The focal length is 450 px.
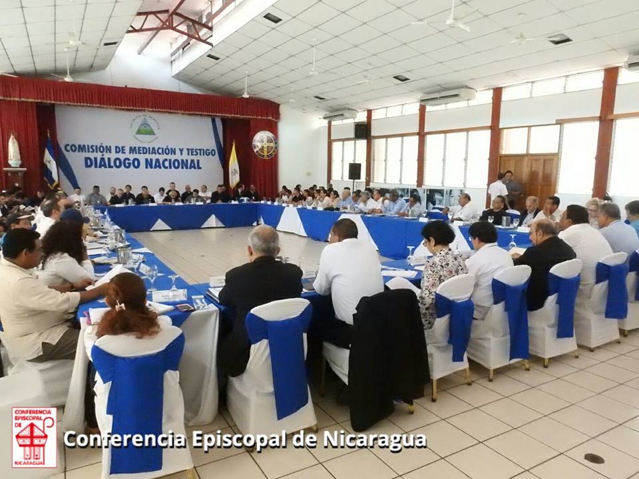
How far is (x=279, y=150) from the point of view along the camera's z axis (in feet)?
48.7

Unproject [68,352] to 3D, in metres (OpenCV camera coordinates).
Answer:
(-1.42, 0.64, 2.57)

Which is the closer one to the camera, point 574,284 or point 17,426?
point 17,426

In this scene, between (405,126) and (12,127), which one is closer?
(12,127)

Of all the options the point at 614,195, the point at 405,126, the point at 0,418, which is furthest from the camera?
the point at 405,126

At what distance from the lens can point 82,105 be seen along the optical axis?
35.5 feet

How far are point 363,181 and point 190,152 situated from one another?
5.29 meters

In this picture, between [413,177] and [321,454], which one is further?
[413,177]

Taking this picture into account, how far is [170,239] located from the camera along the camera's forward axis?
926 centimetres

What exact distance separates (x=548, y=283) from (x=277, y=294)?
205 cm

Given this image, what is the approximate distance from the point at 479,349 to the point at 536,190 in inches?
301

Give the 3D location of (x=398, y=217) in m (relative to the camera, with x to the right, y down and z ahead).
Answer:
(1.27, -0.35, 7.30)

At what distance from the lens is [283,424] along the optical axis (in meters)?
2.41

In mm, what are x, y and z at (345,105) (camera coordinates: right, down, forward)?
(787, -4015, 13578)

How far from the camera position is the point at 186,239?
30.4 feet

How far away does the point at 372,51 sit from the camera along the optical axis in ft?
28.5

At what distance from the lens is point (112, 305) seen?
6.27 ft

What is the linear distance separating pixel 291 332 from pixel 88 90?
10817mm

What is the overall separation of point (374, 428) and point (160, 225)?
882 centimetres

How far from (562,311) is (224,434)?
251cm

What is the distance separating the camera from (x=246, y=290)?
7.69 ft

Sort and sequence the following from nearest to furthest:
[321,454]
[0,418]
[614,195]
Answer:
1. [0,418]
2. [321,454]
3. [614,195]

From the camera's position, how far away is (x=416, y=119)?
1221 cm
